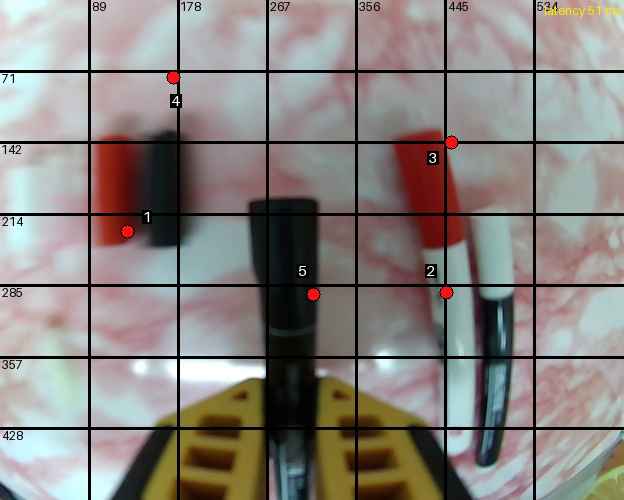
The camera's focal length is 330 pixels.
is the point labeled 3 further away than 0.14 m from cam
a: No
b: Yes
a
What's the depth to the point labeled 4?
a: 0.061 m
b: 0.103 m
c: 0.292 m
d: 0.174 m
b
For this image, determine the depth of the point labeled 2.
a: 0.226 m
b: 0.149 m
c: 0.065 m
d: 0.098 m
d
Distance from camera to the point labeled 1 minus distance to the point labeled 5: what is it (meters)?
0.026 m
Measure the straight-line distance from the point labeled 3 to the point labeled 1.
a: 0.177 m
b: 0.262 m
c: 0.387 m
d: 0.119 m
d
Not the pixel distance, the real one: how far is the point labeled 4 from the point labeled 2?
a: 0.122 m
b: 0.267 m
a
